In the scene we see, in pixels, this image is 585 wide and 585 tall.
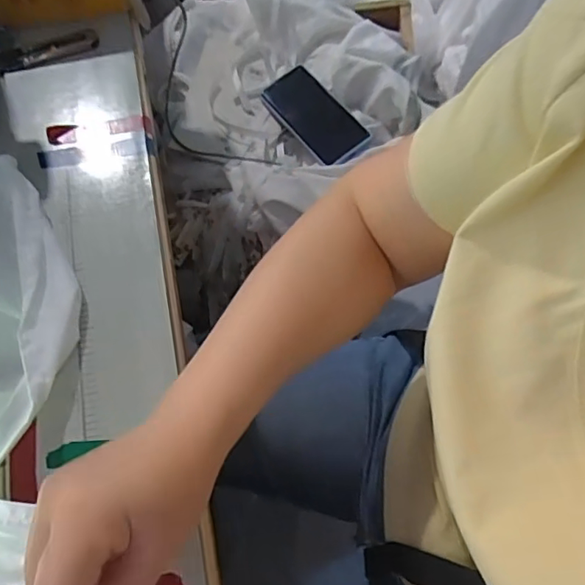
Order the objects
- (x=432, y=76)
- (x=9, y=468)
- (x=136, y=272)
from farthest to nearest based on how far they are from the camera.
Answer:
(x=432, y=76) > (x=136, y=272) > (x=9, y=468)

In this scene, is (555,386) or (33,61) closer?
(555,386)

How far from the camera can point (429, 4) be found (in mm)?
1628

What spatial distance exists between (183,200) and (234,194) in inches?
3.05

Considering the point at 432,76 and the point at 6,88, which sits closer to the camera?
the point at 6,88

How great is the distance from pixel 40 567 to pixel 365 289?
0.239 metres

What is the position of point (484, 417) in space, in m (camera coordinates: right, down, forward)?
(0.089, 0.059, 0.254)

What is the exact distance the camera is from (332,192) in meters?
0.364

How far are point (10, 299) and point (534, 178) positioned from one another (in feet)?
1.116

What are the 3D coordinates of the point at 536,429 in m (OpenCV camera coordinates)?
(0.110, 0.063, 0.248)

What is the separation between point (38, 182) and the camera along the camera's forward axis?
45.0 centimetres

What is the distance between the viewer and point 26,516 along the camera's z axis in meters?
0.300

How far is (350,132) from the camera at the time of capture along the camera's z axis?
80.5 centimetres

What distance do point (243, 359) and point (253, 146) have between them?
1.764 feet

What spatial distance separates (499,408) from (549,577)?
0.072 metres

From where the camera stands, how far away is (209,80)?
82.0cm

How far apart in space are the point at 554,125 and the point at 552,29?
0.042 metres

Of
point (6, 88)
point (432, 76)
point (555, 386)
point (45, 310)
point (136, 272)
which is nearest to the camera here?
point (555, 386)

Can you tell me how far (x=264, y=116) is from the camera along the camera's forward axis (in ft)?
2.676

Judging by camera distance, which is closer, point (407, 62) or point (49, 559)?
point (49, 559)

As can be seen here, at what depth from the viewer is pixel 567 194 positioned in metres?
0.238

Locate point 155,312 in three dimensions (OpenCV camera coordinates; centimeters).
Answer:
(-20.6, 3.3, 81.2)

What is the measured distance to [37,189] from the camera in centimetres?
43.4
